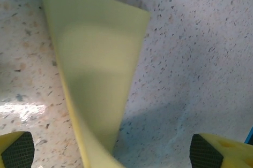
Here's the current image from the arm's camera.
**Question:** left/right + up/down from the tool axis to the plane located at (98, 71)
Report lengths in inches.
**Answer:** 0.4 inches left, 0.3 inches up

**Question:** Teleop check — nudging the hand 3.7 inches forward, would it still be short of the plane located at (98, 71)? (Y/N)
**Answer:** N

